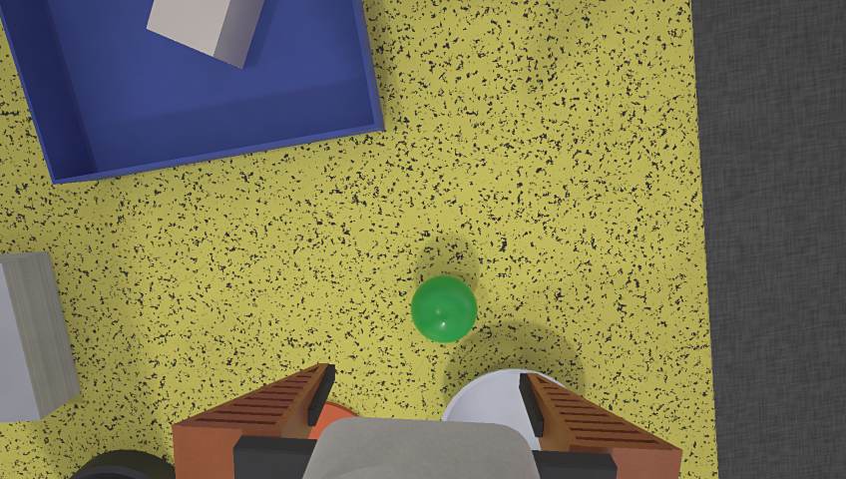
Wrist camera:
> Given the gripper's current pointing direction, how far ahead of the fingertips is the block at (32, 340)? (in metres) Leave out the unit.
0.096
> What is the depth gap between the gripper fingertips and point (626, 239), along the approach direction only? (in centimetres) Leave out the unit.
12.8
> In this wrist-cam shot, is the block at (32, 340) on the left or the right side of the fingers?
left
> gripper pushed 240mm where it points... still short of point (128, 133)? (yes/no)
No.
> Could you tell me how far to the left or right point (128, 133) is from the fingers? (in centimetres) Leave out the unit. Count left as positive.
18.0
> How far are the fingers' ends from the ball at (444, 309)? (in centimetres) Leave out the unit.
8.7
